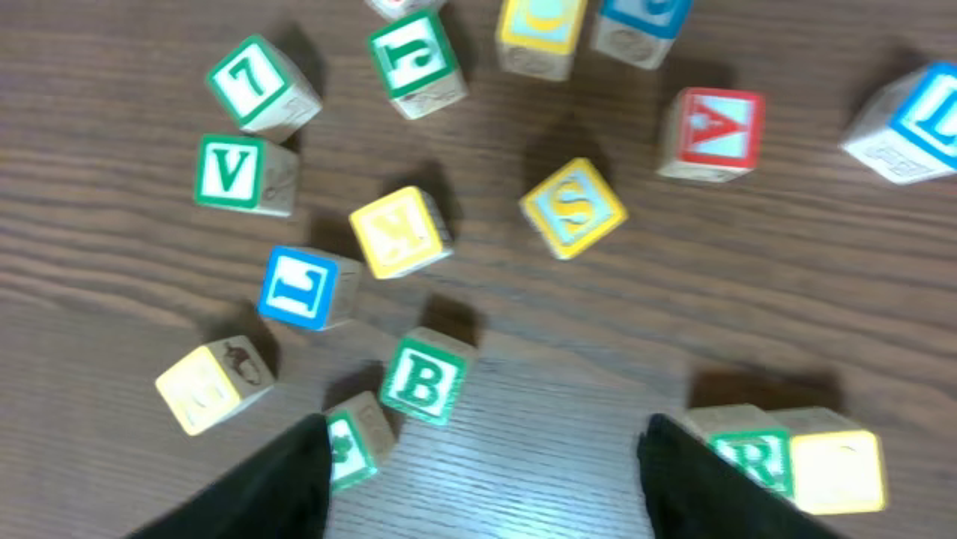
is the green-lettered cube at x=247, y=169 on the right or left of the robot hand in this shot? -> left
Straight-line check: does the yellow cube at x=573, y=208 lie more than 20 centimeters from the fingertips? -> no
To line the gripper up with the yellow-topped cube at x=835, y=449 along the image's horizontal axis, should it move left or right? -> right
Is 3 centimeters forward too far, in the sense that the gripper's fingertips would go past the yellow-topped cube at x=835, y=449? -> no
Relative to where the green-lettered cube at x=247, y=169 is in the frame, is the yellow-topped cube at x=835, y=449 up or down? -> down
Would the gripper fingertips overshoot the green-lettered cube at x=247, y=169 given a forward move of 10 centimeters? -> no
